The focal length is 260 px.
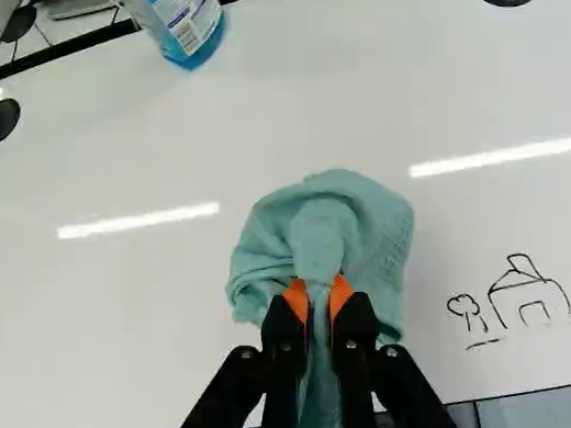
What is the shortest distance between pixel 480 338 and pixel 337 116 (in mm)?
307

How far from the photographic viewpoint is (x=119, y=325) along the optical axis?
332mm

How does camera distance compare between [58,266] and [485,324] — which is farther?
[58,266]

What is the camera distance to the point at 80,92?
0.473 meters

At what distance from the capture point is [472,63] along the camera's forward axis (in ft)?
1.072

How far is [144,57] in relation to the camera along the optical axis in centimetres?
46.4

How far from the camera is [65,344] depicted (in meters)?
0.337

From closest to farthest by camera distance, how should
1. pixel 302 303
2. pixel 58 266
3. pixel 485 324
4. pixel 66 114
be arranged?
pixel 302 303 < pixel 485 324 < pixel 58 266 < pixel 66 114

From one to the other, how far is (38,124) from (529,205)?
0.708 metres

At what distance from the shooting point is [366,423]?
8.3cm

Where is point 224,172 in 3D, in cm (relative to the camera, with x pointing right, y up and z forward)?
(-7.9, 5.3, 36.5)

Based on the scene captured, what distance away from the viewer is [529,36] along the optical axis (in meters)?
0.319

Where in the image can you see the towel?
(367, 232)

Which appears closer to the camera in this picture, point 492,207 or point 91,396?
point 492,207

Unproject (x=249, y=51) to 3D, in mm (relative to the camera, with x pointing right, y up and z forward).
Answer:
(-50, 238, 418)

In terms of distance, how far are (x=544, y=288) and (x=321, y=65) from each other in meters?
0.384

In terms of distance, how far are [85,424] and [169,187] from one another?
0.990ft

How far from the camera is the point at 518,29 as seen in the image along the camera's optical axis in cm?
32.6
